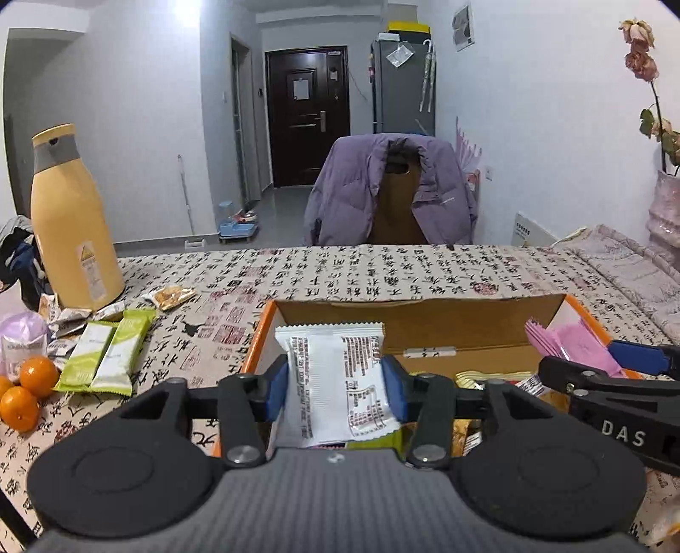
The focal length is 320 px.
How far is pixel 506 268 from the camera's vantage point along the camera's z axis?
501 mm

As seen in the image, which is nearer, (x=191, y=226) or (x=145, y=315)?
(x=145, y=315)

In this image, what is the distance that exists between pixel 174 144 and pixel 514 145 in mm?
2462

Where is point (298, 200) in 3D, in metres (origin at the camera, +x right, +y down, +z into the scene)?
(-0.484, -1.027, 3.803)

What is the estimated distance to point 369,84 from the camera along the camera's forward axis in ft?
12.535

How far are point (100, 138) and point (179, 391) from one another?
323.5 cm

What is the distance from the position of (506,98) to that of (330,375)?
1.761 metres

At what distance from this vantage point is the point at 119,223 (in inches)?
98.28

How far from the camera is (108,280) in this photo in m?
0.426

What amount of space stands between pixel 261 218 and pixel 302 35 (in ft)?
9.127

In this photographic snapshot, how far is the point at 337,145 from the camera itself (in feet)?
3.456

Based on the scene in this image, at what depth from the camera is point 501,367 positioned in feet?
0.986

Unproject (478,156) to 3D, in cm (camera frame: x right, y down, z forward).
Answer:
(89.3, -80.2, 175.6)

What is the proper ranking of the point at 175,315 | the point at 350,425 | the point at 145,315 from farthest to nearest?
the point at 175,315
the point at 145,315
the point at 350,425

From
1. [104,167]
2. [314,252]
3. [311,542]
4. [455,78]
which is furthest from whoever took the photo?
[104,167]

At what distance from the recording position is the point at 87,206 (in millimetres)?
368

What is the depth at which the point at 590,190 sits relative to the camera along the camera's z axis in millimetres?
806

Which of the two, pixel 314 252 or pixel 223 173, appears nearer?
pixel 314 252

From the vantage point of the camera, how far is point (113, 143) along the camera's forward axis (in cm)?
213.4

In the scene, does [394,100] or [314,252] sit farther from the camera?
[394,100]

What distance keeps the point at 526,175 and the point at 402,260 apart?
1154 millimetres

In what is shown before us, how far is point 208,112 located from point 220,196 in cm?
77.9

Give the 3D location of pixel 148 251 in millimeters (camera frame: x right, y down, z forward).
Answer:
(-1709, -294, 2498)
